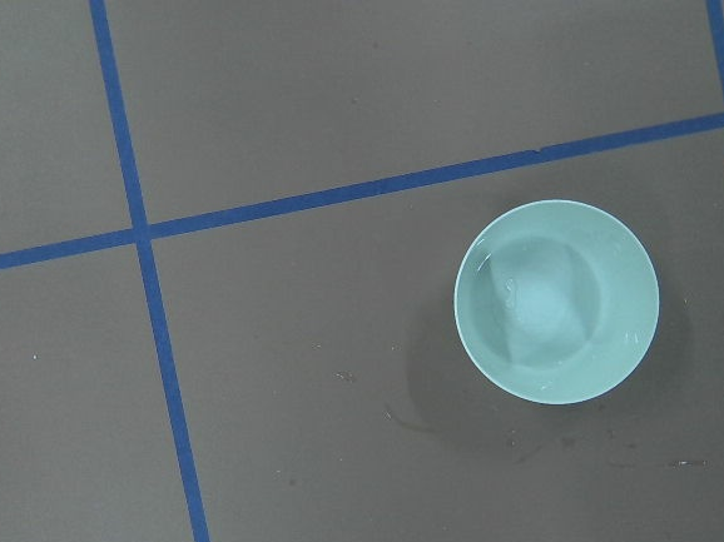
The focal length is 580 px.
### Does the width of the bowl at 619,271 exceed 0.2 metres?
No.

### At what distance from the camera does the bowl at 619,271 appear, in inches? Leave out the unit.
14.4

